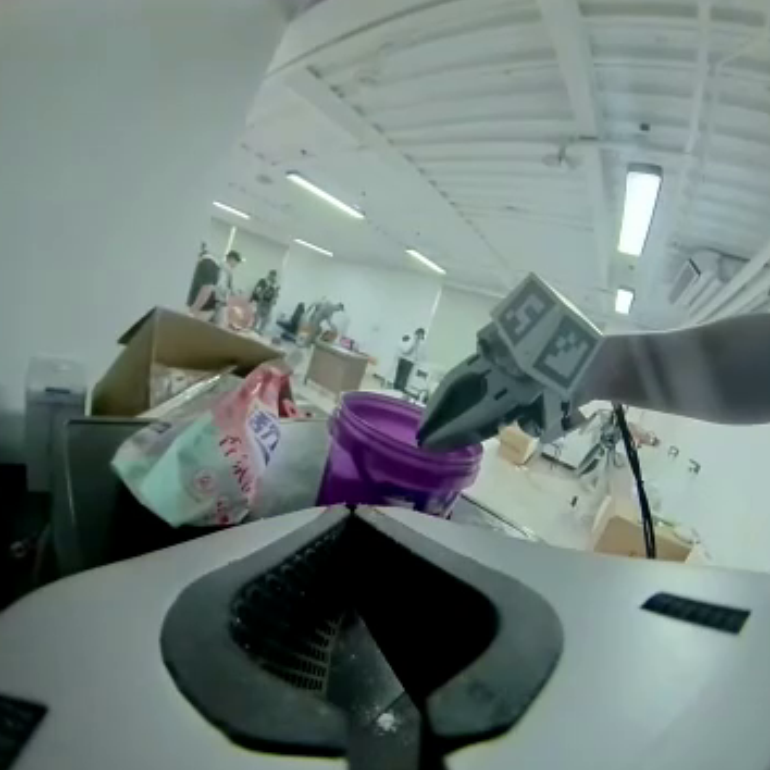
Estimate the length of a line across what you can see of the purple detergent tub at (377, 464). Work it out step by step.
Actual span ≈ 14.0 cm
Edge pixels: (332, 446), (476, 467)
Span in the image = sqrt((476 - 332)^2 + (467 - 446)^2) = 146 px
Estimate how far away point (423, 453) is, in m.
0.273
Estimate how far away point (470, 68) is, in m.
1.455
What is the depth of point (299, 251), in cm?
487.2
